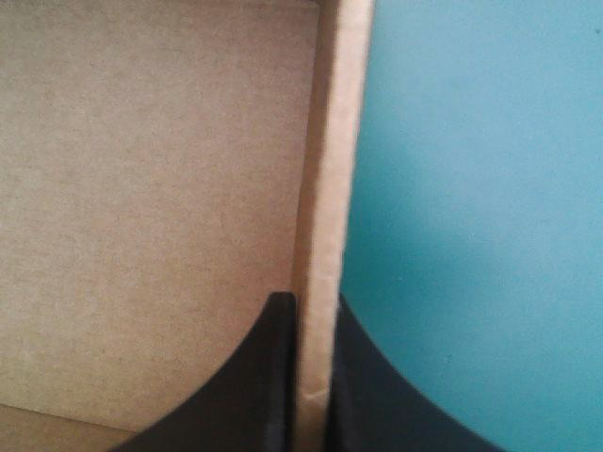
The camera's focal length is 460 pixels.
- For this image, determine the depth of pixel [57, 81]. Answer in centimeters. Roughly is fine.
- about 18 cm
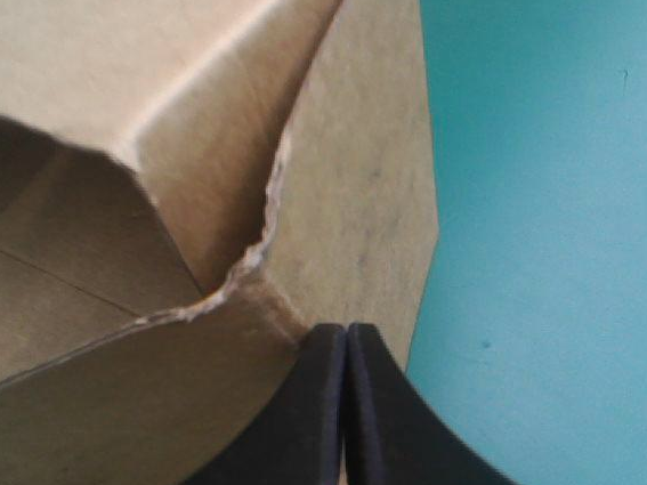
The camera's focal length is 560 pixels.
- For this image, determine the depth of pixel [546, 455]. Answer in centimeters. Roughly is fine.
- about 23 cm
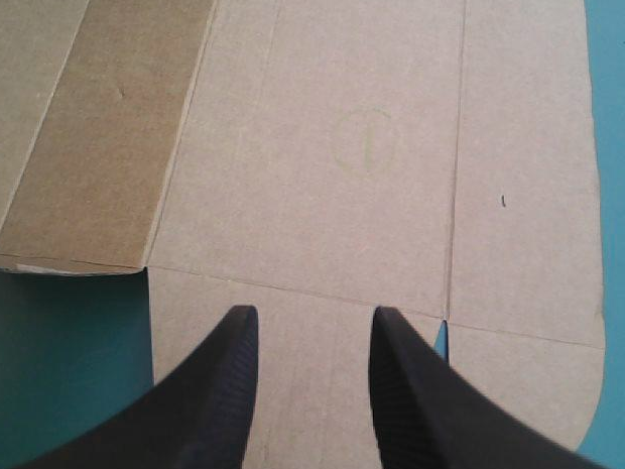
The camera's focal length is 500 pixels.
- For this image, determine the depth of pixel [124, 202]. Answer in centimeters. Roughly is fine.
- about 31 cm
